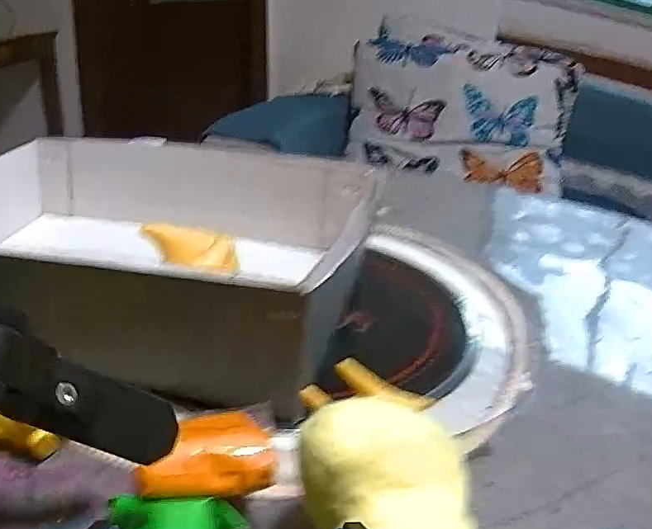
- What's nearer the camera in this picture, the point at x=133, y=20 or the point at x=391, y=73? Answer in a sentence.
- Comparing how far the point at x=133, y=20 and the point at x=391, y=73 are from the camera, the nearer is the point at x=391, y=73.
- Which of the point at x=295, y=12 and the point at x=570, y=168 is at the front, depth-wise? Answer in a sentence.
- Comparing the point at x=295, y=12 and the point at x=570, y=168, the smaller distance from the camera belongs to the point at x=570, y=168.
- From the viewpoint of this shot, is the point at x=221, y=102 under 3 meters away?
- Yes.
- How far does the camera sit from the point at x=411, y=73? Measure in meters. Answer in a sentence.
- The point at x=411, y=73 is at a depth of 1.7 meters.
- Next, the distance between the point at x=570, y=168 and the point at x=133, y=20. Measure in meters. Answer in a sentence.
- The estimated distance from the point at x=133, y=20 to the point at x=570, y=168 is 1.9 meters.
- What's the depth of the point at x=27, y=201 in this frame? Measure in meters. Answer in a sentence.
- The camera is separated from the point at x=27, y=201 by 0.5 meters.
